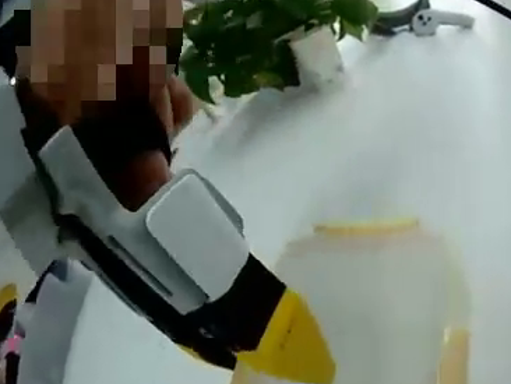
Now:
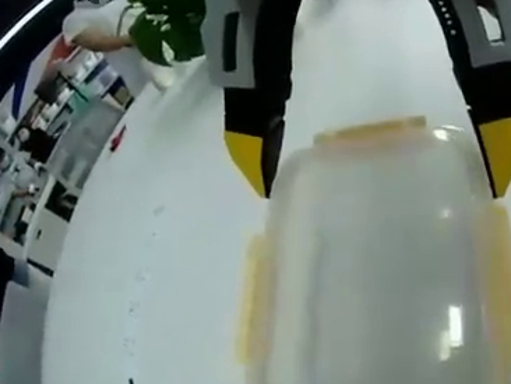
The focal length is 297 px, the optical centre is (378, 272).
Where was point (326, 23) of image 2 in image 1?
[373, 70]
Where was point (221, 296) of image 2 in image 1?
hidden
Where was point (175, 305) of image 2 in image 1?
hidden
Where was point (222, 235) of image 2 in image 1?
hidden
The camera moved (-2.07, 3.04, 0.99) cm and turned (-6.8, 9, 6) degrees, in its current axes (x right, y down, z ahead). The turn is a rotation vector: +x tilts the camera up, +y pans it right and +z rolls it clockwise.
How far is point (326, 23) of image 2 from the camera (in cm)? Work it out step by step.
Match in image 1: (373, 70)
Lens distortion: too large to triangulate
Depth by eye ≈ 36.2 cm
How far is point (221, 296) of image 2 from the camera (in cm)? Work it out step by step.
Match in image 1: hidden, so can't triangulate
Depth by eye ≈ 21.2 cm
